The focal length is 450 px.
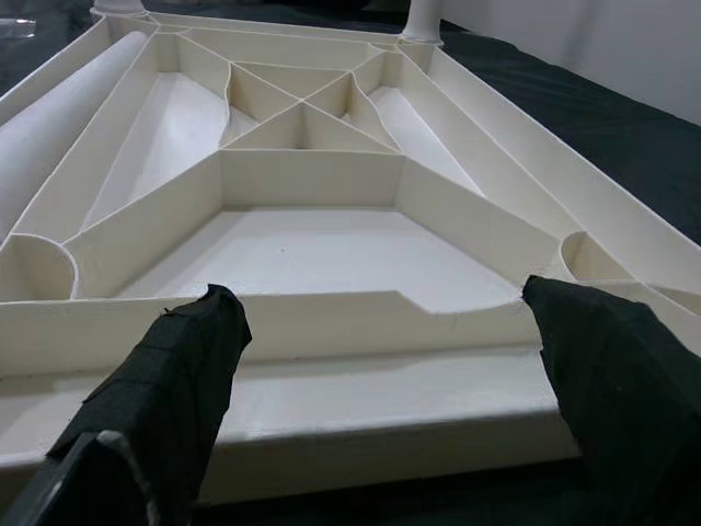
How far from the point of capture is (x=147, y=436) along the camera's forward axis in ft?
0.198

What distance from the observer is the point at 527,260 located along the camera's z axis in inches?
7.65

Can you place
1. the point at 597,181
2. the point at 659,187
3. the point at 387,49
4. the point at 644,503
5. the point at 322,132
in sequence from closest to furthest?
1. the point at 644,503
2. the point at 597,181
3. the point at 322,132
4. the point at 659,187
5. the point at 387,49

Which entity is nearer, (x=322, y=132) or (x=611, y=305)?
(x=611, y=305)

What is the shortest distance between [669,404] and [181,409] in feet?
0.228

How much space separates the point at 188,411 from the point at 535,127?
26.7cm

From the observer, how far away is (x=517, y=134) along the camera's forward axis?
0.955 ft

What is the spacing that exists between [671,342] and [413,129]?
300 mm

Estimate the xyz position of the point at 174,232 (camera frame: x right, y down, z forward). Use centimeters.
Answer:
(-7.6, -1.3, 18.8)

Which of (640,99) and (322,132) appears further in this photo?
(640,99)

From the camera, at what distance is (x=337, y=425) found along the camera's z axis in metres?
0.120

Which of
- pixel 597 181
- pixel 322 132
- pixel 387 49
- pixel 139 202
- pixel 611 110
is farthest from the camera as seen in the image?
pixel 611 110

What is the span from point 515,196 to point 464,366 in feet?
0.414

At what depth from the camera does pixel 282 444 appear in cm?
11.6

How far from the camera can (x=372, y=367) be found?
15.1 centimetres

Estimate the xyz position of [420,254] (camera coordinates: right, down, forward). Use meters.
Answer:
(0.030, -0.004, 0.215)

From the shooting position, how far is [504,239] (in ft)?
0.666

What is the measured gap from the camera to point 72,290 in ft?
0.436

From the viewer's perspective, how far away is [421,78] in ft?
1.235

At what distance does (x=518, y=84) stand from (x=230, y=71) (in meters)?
0.372

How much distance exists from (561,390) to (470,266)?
127 millimetres

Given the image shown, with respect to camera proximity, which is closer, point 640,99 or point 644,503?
point 644,503

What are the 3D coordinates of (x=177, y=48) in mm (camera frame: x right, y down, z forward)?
(-144, -173, 361)
